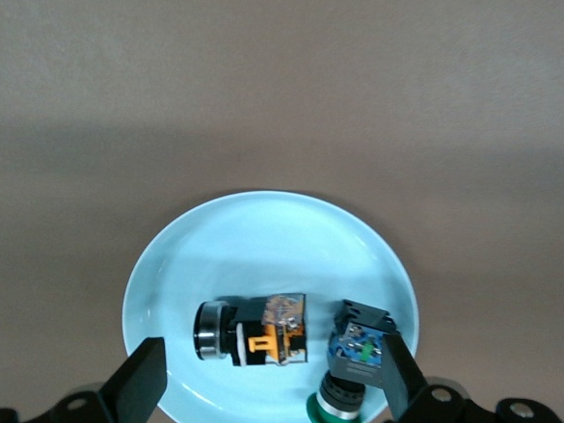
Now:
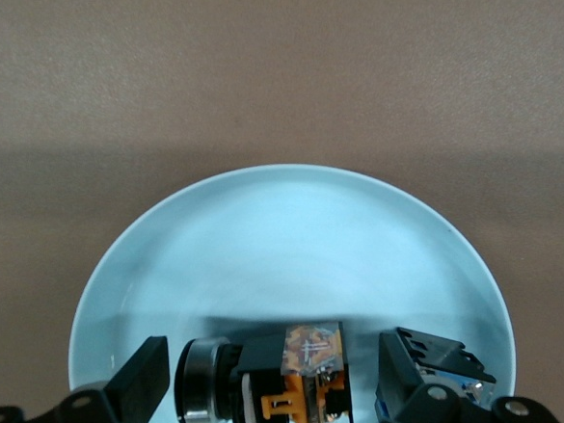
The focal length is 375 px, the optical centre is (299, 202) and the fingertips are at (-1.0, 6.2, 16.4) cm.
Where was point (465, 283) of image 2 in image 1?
[389, 273]
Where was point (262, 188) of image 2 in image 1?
[255, 204]
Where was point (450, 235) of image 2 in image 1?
[377, 243]
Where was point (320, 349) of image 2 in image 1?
[288, 310]
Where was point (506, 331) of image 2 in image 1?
[412, 305]
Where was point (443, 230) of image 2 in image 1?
[373, 239]
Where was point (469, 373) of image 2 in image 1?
[386, 330]
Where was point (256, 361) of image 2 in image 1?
[246, 316]
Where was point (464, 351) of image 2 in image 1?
[386, 316]
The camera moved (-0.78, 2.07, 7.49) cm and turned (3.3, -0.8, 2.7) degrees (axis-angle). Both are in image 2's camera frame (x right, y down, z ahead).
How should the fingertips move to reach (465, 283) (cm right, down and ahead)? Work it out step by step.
Match in image 1: (389, 273)
Lens distortion: small
Corrected for the turn = (389, 273) rotated by (-3.3, 0.8, -2.7) degrees = (400, 291)
Parallax in x = 400 − 465 = -65 px
Pixels from centre = 400 − 299 = 101 px
Depth = (focal length × move right − pixels from centre × move ahead) ÷ parallax = (375 × (-0.78) − 101 × 7.49) ÷ (-65) = (-292.5 − 756.49) ÷ (-65) = -1048.99 ÷ (-65) = 16.1 cm
Right of the camera = (x − centre x) × depth ÷ focal length = (465 − 299) × 16.1 ÷ 375 = 7.1 cm
Down from the camera = (y − centre y) × depth ÷ focal length = (283 − 202) × 16.1 ÷ 375 = 3.5 cm
From the fingertips = (right, down, depth) − fingertips = (7.1, 3.5, 16.1) − (-1.0, 6.2, 16.4) = (8.1, -2.7, -0.3) cm
Would the fingertips close on that exact spot? no
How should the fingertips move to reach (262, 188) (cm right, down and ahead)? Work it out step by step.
Match in image 1: (255, 204)
Lens distortion: small
Corrected for the turn = (255, 204) rotated by (-3.3, 0.8, -2.7) degrees = (261, 228)
Parallax in y = 228 − 188 = 40 px
Pixels from centre = 228 − 202 = 26 px
Depth = (focal length × move down − pixels from centre × move ahead) ÷ parallax = (375 × 2.07 − 26 × 7.49) ÷ 40 = (776.25 − 194.74) ÷ 40 = 581.51 ÷ 40 = 14.5 cm
Right of the camera = (x − centre x) × depth ÷ focal length = (262 − 299) × 14.5 ÷ 375 = -1.4 cm
Down from the camera = (y − centre y) × depth ÷ focal length = (188 − 202) × 14.5 ÷ 375 = -0.5 cm
From the fingertips = (right, down, depth) − fingertips = (-1.4, -0.5, 14.5) − (-1.0, 6.2, 16.4) = (-0.4, -6.7, -1.9) cm
Would the fingertips close on that exact spot? no
